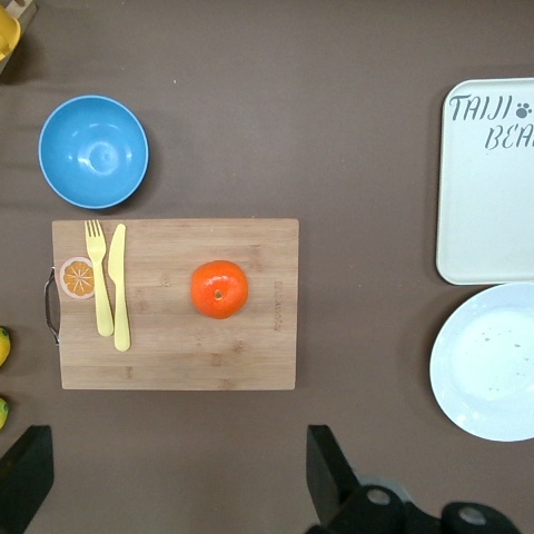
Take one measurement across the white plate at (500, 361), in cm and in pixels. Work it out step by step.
Physical span ~ 21.7 cm
Edges: (495, 287), (495, 439)
Apparent span = 439 - 287 = 152 px
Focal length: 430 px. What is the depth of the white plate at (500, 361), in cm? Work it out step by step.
Distance from the camera = focal length * physical span / apparent span = 430 * 21.7 / 152 = 61.4 cm
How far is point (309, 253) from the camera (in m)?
0.588
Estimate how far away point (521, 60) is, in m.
0.548
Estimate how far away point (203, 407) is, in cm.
62.1
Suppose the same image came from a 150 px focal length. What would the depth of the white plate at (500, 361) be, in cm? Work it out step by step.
Distance from the camera = focal length * physical span / apparent span = 150 * 21.7 / 152 = 21.4 cm
